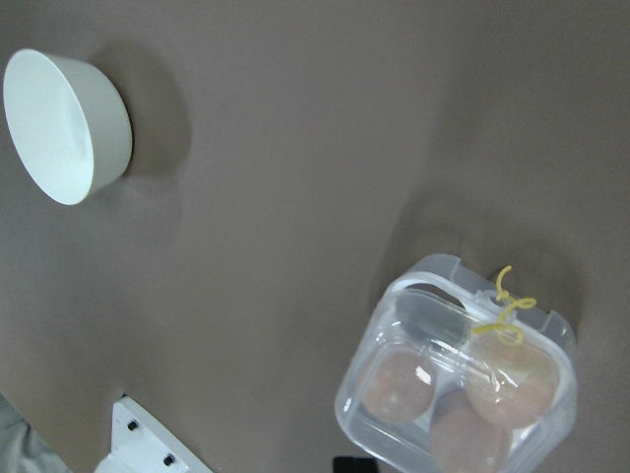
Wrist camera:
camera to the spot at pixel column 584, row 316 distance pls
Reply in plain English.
Measured from the camera, the spot at pixel column 584, row 316 is 9.1 inches away.
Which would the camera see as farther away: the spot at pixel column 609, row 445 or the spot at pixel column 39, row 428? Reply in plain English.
From the camera's viewpoint, the farther of the spot at pixel column 609, row 445 and the spot at pixel column 39, row 428 is the spot at pixel column 39, row 428.
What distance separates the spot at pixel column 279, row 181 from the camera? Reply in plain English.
The distance from the camera to the spot at pixel column 279, row 181 comes out to 12.2 inches.
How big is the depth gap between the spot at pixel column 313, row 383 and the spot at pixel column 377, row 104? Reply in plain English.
Measured from the camera, the spot at pixel column 313, row 383 sits behind the spot at pixel column 377, row 104 by 4.2 inches.
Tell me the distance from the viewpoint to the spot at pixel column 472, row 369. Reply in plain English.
In this image, the depth of the spot at pixel column 472, row 369 is roughly 8.7 inches.
